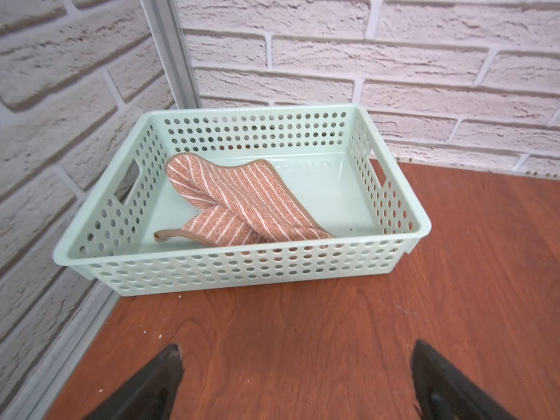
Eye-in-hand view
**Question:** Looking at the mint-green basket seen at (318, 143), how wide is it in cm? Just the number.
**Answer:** 33.5

